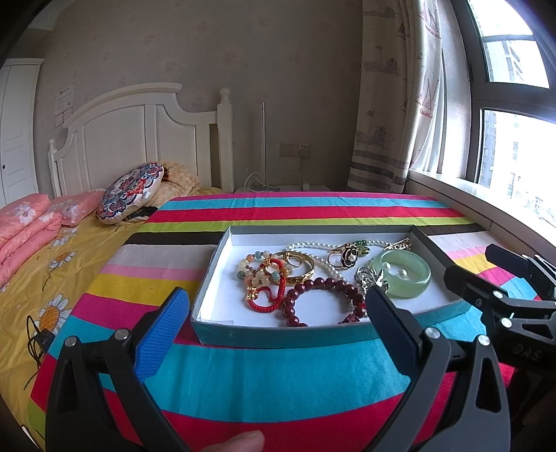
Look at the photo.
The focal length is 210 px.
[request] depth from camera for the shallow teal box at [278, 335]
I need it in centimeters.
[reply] 14.8 cm
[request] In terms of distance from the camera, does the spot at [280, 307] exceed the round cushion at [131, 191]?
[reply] no
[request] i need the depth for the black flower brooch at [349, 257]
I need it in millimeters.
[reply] 248 mm
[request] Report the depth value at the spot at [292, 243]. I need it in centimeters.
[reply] 30.4 cm
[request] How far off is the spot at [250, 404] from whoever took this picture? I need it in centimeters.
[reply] 11.2 cm
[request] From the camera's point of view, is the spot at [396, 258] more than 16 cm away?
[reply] yes
